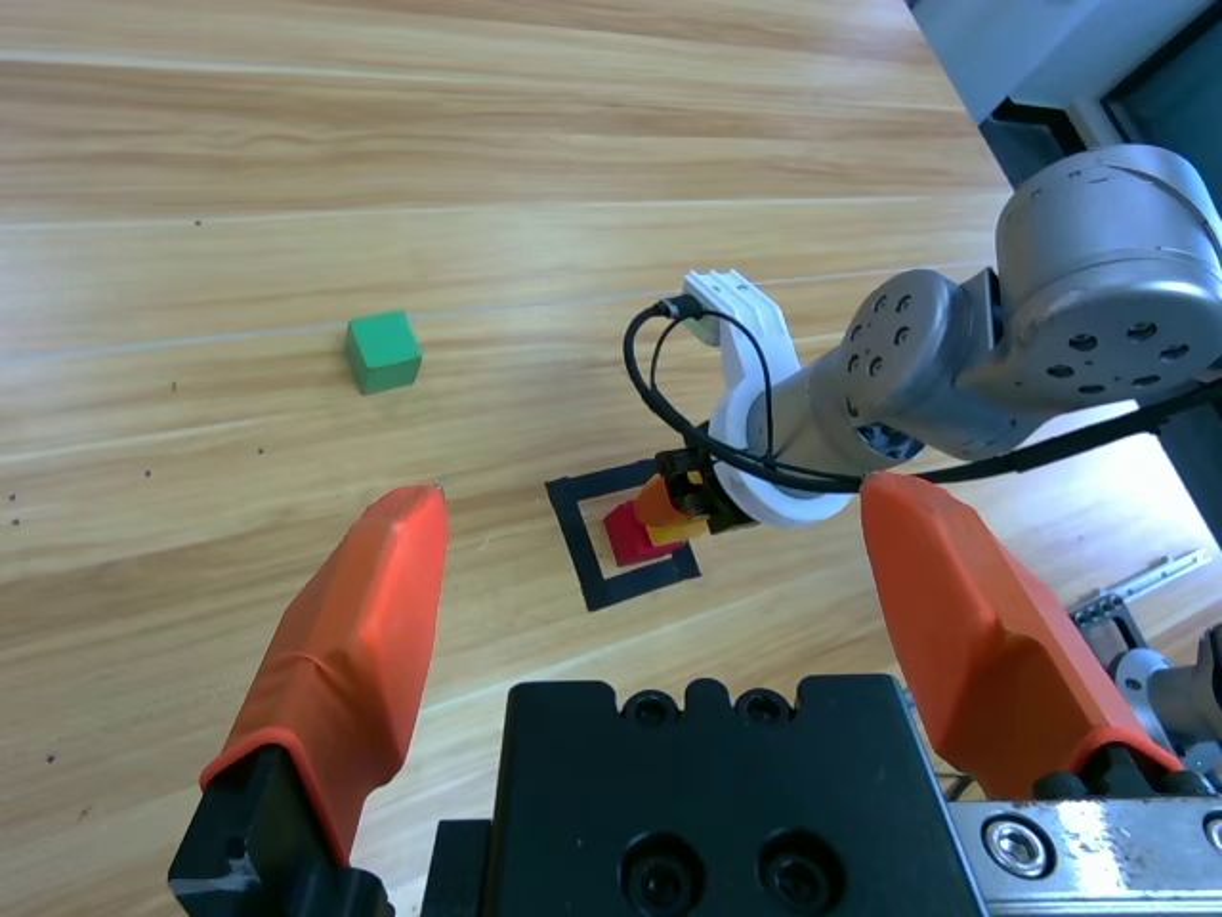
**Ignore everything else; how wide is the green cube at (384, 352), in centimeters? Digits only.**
5.1

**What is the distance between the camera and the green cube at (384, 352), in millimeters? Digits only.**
517

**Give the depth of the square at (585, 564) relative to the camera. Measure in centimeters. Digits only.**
55.9

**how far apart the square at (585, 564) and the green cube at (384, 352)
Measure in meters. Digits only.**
0.208

